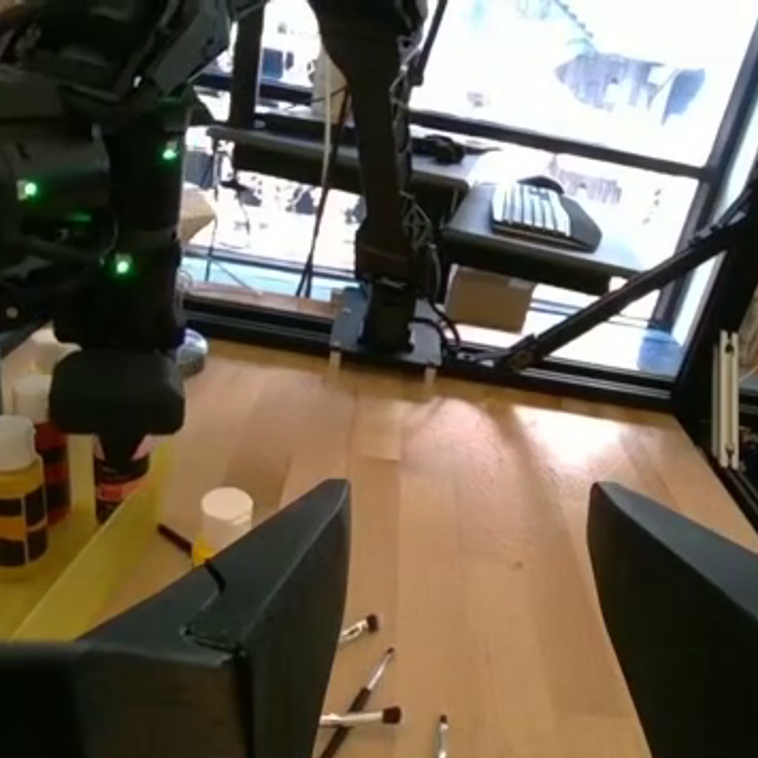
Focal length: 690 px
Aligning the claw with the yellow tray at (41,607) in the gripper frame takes 7.2 in left and 6.0 in down.
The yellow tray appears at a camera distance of 12.8 in.
